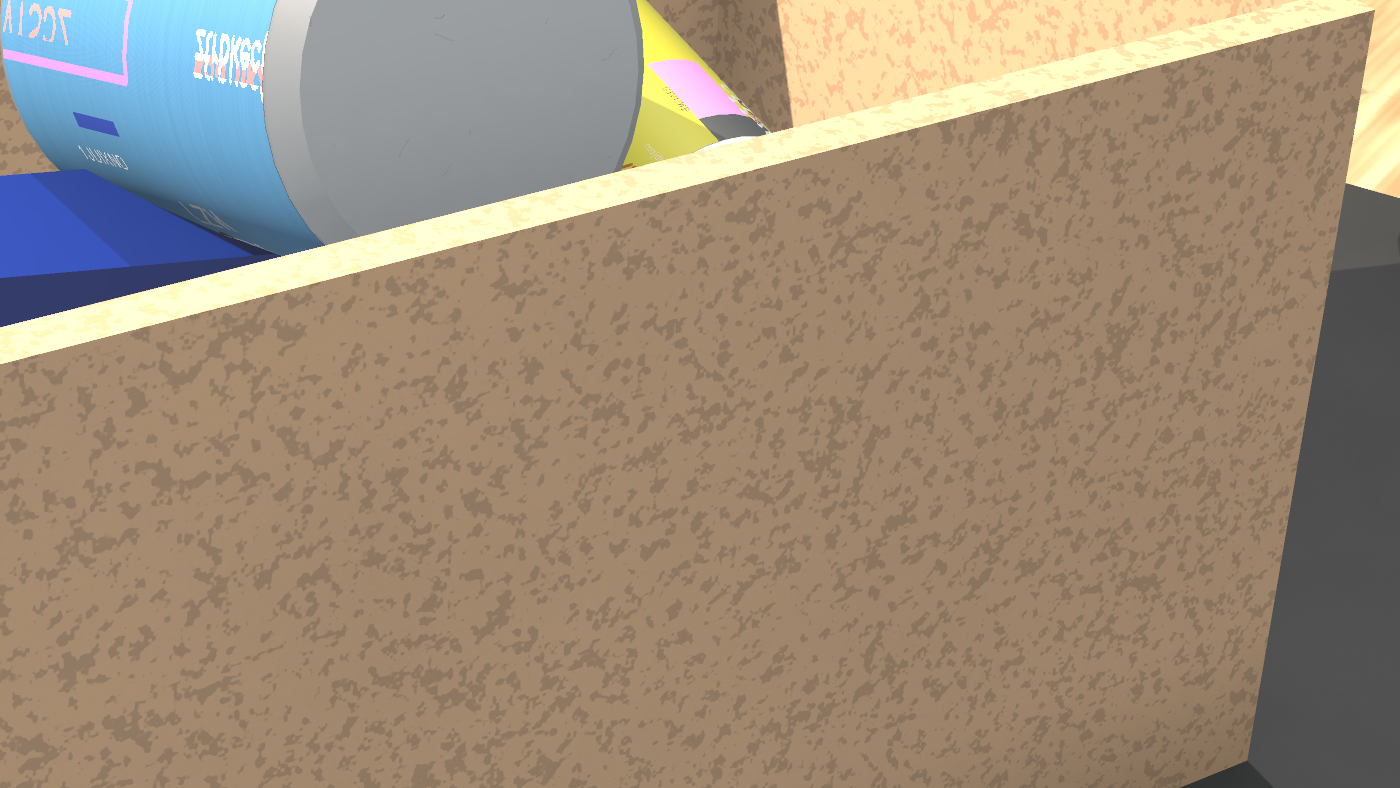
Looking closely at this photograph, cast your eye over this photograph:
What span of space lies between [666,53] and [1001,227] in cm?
10.2

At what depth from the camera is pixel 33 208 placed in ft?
1.986

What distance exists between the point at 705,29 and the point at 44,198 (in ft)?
0.710

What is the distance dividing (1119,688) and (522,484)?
16.8 cm

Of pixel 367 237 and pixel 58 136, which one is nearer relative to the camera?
pixel 367 237

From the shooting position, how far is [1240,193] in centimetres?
61.9

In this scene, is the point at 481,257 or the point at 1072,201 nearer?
the point at 481,257

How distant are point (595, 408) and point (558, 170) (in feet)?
0.153

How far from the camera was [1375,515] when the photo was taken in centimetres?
78.9

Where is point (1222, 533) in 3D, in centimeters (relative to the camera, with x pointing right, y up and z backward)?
(10.2, -2.7, -66.2)

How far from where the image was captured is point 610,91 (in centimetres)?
57.6

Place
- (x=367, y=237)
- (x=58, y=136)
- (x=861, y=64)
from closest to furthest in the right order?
(x=367, y=237)
(x=58, y=136)
(x=861, y=64)

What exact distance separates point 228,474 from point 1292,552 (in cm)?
33.4

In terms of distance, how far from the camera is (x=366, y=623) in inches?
21.36

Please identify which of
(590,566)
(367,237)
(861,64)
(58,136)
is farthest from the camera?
(861,64)

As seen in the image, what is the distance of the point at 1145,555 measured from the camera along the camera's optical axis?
2.137ft

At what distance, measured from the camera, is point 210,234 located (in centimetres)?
59.9

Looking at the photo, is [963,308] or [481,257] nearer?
[481,257]

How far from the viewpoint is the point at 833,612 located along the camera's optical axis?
1.990 feet

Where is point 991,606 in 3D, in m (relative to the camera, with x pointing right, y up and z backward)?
(0.055, -0.040, -0.632)

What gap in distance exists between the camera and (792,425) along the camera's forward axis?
0.578 metres

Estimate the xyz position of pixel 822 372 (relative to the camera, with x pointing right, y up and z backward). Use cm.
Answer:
(2.1, 0.4, -57.7)
